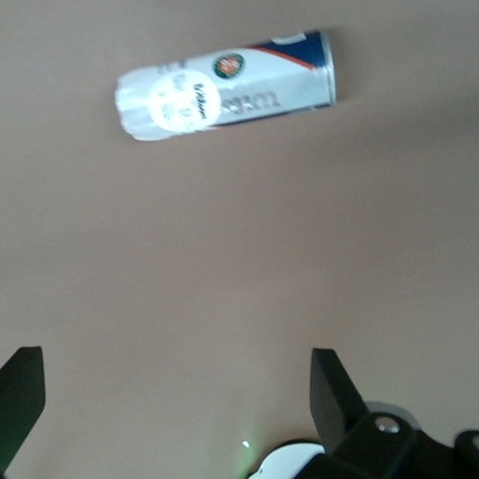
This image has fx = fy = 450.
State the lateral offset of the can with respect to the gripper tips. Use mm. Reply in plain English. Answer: The left-right offset of the can with respect to the end effector is 28 millimetres right.
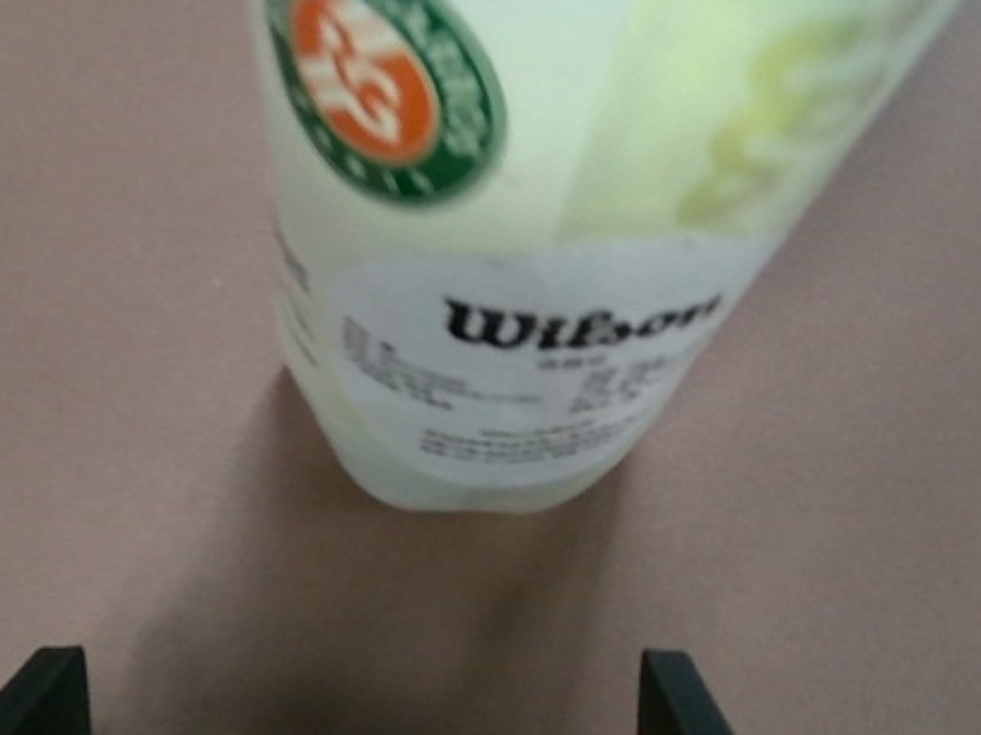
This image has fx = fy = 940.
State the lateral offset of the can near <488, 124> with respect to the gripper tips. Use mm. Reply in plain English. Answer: The left-right offset of the can near <488, 124> with respect to the end effector is 16 millimetres right.
